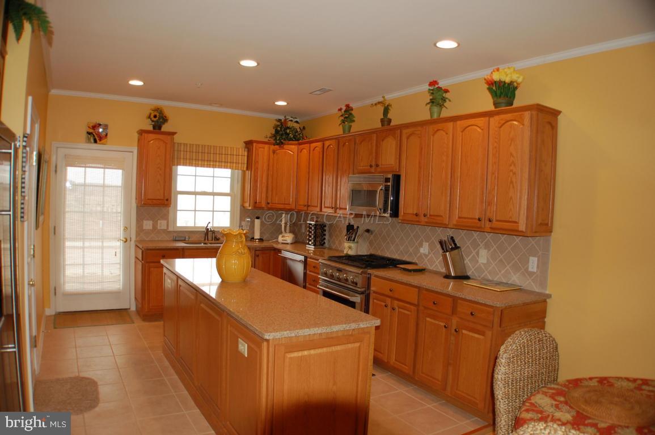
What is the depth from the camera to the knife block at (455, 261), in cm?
458.0
